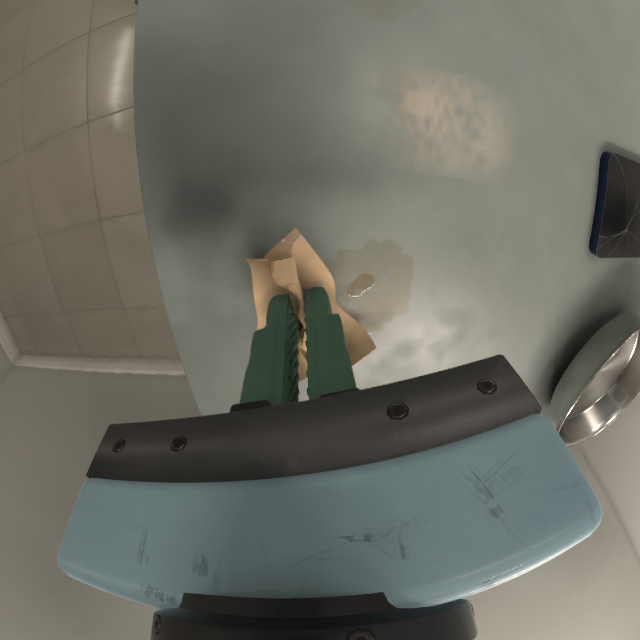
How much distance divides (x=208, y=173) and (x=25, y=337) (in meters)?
1.987

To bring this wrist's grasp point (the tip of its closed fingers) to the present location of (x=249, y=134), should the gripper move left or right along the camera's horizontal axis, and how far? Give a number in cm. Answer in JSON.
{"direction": "left", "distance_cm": 2.0}

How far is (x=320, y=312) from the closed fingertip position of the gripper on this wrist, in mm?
31

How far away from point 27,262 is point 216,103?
1626mm

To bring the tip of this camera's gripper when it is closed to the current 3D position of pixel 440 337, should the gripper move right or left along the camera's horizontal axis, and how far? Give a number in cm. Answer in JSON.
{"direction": "right", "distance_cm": 8.2}

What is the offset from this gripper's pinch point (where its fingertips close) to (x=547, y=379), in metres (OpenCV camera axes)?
(0.207, 0.058, 0.053)

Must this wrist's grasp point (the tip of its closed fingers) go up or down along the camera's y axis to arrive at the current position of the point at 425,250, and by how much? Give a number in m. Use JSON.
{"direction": "up", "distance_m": 0.028}

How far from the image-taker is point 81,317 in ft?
3.701

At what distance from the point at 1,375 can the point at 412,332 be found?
2.155m

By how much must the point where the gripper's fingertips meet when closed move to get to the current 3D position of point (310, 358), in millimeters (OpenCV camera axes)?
(6, 19, -52)

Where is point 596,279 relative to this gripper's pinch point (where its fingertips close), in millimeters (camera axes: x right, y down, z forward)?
(216, -24, 3)

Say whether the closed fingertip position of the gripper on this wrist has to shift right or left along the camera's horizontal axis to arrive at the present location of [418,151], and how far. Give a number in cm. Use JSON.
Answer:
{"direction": "right", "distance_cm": 5.4}

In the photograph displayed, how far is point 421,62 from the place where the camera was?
0.302ft

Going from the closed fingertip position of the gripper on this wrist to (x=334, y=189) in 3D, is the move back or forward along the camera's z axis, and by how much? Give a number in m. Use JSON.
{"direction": "back", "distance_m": 0.029}

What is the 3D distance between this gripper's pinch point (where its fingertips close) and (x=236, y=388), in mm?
72

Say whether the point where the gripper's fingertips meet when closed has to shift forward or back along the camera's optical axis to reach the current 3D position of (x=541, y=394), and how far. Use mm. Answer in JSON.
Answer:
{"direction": "forward", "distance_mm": 63}

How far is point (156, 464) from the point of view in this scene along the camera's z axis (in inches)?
2.22

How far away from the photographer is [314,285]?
0.483ft

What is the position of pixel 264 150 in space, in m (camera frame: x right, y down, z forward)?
(-0.024, -0.072, 0.112)

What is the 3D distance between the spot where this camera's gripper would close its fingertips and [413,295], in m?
0.060
